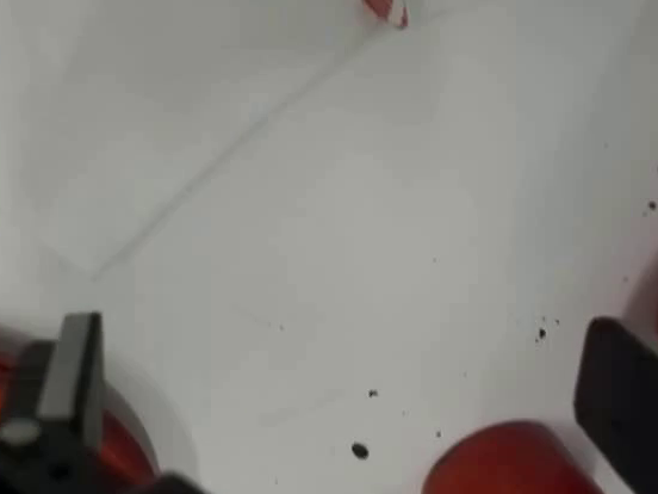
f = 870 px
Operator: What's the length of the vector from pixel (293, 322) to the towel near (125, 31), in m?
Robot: About 0.150 meters.
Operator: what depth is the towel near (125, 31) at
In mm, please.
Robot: About 282 millimeters.
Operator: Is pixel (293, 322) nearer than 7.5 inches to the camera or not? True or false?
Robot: False.
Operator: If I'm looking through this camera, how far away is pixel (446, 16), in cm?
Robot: About 32.3 centimeters.
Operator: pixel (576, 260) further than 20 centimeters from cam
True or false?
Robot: True.
